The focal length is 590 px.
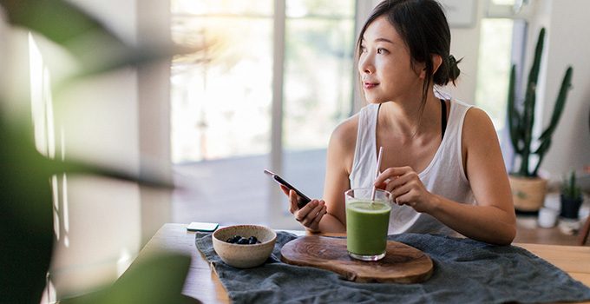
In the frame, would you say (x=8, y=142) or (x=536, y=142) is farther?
(x=536, y=142)

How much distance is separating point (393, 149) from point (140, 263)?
1324 millimetres

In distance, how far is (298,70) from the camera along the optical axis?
3.64 meters

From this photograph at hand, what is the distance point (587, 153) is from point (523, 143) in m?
0.68

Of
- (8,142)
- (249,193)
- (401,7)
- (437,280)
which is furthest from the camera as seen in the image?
(249,193)

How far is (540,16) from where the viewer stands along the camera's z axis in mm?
3812

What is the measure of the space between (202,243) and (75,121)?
957 millimetres

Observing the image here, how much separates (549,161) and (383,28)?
2.88 metres

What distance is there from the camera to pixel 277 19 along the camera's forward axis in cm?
347

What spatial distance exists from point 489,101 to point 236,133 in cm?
174

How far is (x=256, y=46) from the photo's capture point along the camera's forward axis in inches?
138

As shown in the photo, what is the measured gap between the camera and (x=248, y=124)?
155 inches

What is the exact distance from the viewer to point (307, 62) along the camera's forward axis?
3.66 meters

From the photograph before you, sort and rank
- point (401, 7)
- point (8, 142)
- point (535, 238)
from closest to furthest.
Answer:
point (8, 142) → point (401, 7) → point (535, 238)

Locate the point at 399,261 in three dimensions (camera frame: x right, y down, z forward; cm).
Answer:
(20, 21, 114)

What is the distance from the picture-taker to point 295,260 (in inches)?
44.4

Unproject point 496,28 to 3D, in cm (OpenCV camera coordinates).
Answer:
(133, -81, 391)

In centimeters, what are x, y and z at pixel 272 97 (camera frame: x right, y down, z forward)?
(-14, -32, 355)

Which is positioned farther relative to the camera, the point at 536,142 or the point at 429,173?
the point at 536,142

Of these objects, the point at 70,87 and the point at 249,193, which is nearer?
the point at 70,87

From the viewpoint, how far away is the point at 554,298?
101cm

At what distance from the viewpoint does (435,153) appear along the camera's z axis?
156cm

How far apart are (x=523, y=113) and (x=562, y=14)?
721 millimetres
